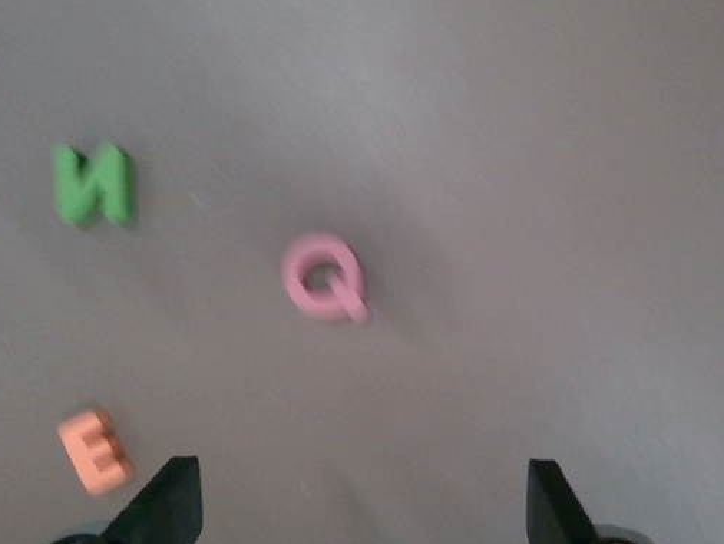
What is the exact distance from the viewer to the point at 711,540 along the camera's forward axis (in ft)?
0.738

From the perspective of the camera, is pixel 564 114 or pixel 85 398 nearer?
pixel 564 114

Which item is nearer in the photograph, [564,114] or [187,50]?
[564,114]

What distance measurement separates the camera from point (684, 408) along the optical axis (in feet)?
0.735

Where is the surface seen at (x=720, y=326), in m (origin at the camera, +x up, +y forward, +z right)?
(-0.023, 0.220, 0.149)

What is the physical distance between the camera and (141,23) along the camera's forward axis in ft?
0.813

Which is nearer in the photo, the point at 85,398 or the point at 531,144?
the point at 531,144

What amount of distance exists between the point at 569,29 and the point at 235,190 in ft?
0.510

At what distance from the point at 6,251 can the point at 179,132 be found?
9.8 centimetres

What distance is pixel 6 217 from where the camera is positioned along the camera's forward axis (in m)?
0.261

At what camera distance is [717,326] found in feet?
0.724

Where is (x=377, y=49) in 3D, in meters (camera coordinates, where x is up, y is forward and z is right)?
(0.093, 0.235, 0.007)

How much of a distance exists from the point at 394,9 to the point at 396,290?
118mm

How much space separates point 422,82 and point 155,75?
11.6 cm

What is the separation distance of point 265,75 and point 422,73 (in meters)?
0.067

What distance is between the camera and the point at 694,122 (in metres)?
0.218

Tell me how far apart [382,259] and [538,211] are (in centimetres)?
6.9

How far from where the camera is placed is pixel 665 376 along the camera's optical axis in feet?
0.736

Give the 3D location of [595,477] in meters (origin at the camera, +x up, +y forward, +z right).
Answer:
(-0.088, 0.230, 0.100)

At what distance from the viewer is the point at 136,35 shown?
24.8cm

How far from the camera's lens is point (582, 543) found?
110 millimetres
